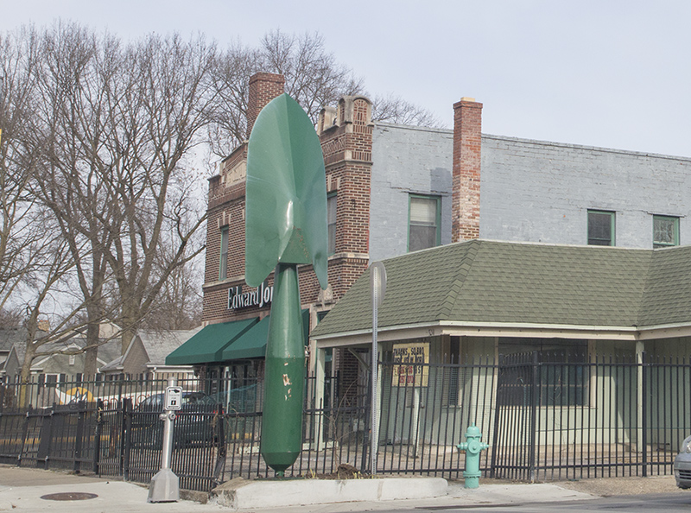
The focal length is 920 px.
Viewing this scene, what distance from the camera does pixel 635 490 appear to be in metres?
13.1

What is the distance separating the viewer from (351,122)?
914 inches

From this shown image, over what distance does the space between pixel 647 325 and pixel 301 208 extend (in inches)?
354

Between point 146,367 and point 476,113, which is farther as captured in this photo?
point 146,367

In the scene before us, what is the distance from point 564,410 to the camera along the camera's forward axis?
19.6 metres

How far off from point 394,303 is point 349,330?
1.17m

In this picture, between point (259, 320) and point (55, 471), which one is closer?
point (55, 471)

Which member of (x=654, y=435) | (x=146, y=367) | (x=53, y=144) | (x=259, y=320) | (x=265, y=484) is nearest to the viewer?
(x=265, y=484)

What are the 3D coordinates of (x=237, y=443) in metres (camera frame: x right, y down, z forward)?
(-1.96, 3.41, 16.83)

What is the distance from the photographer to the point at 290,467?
15.2 m

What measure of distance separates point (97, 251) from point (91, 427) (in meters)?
17.4

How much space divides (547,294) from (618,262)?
268 cm

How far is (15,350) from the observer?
2694 inches

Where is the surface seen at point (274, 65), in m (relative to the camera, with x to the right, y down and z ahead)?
(-3.65, -9.81, 47.25)

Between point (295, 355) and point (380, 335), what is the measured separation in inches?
299

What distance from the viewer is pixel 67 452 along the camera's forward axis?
1672 cm

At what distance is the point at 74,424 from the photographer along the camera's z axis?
16500 millimetres

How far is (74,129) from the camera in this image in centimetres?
3794

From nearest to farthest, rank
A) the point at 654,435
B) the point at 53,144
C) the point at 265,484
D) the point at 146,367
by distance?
1. the point at 265,484
2. the point at 654,435
3. the point at 53,144
4. the point at 146,367

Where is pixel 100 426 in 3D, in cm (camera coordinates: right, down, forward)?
(-411, 285, 1548)

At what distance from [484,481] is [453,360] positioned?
581 centimetres

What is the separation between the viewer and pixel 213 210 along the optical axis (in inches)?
1160

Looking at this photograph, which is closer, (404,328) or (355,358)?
(404,328)
